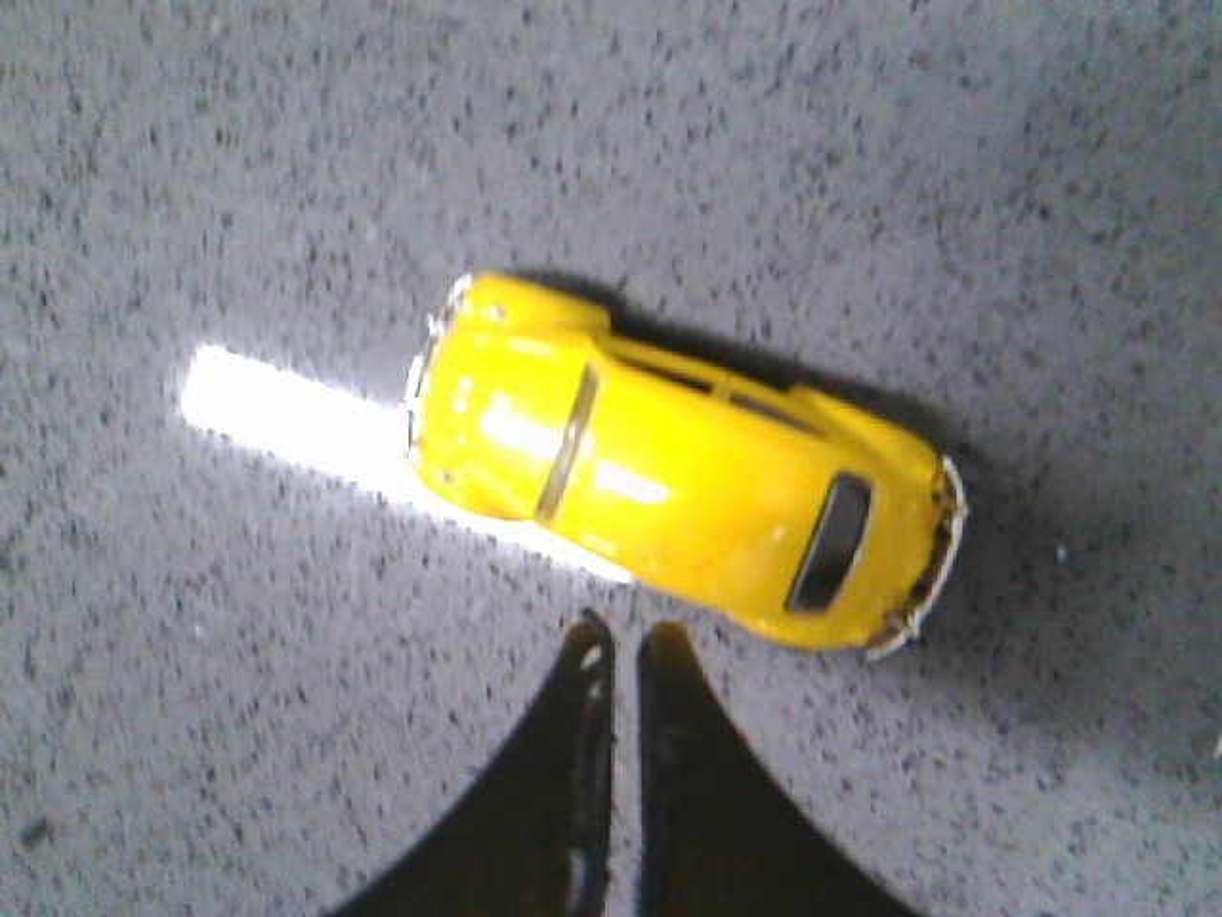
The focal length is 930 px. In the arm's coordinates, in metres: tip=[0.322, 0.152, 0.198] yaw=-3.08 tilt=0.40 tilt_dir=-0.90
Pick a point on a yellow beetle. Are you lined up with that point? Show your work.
Yellow beetle: at (791, 511)
Where the gripper would land: (684, 609)
Gap right in the image ~ 0.019 m
Gap up in the image ~ 0.018 m
Image right, in the arm's axes = (cos(yaw), sin(yaw)) = (cos(-3.08), sin(-3.08)) = (-0.998, -0.062)
Image up, in the arm's axes = (-sin(yaw), cos(yaw)) = (0.062, -0.998)
Move = gap right * image right + gap up * image up = 0.019 * (-0.998, -0.062) + 0.018 * (0.062, -0.998) = (-0.018, -0.019) m
Target = tip + move = (0.322, 0.152) + (-0.018, -0.019) = (0.304, 0.133) m
Distance to move = sqrt((-0.018)**2 + (-0.019)**2) = 0.026 m
Lined up (within 0.02 m)? 0.026 >= 0.02, so no
